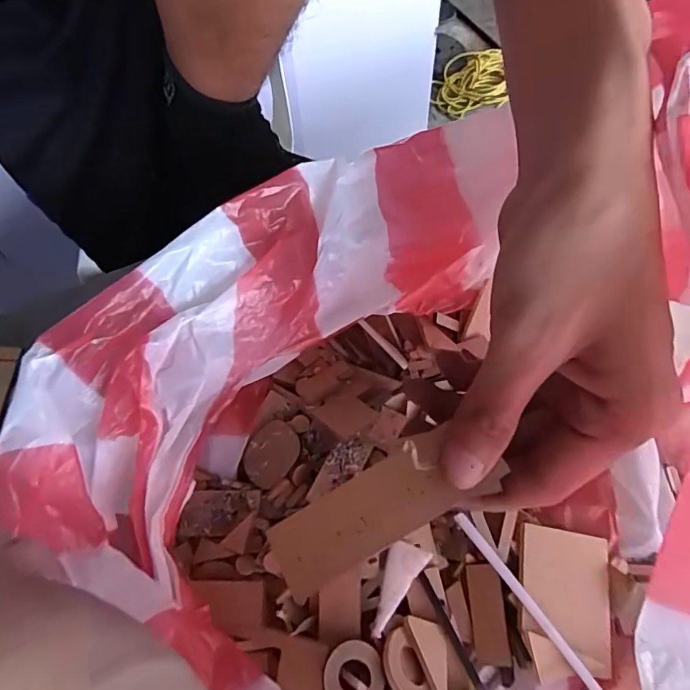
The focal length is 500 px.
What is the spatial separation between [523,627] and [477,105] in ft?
5.68

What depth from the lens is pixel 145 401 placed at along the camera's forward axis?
198mm

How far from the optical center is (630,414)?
14.8 centimetres

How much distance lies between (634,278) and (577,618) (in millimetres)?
162

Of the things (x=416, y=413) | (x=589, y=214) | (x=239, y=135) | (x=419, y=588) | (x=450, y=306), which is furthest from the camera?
(x=239, y=135)

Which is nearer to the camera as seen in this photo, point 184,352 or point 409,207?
point 184,352

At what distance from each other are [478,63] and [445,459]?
1840 millimetres

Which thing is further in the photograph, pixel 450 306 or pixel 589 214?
pixel 450 306

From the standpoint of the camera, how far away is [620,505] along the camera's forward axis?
25.1 centimetres

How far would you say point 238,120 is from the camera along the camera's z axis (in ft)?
1.29

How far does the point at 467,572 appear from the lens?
0.774ft

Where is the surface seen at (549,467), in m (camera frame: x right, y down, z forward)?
(0.068, 0.041, 0.166)

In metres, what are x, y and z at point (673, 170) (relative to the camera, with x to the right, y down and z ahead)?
(0.103, -0.055, 0.156)

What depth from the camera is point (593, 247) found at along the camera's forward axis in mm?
144

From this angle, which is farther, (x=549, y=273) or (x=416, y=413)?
(x=416, y=413)

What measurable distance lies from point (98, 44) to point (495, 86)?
1.66 meters

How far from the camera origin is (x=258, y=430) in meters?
0.26

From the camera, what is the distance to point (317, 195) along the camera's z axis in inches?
9.20

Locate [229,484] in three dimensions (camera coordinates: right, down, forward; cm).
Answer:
(-5.9, 7.1, 25.4)

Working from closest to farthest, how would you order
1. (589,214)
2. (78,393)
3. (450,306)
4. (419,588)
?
(589,214), (78,393), (419,588), (450,306)

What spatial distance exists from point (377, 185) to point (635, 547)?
0.701 feet

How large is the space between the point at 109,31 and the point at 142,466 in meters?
0.30

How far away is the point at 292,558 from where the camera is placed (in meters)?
0.17
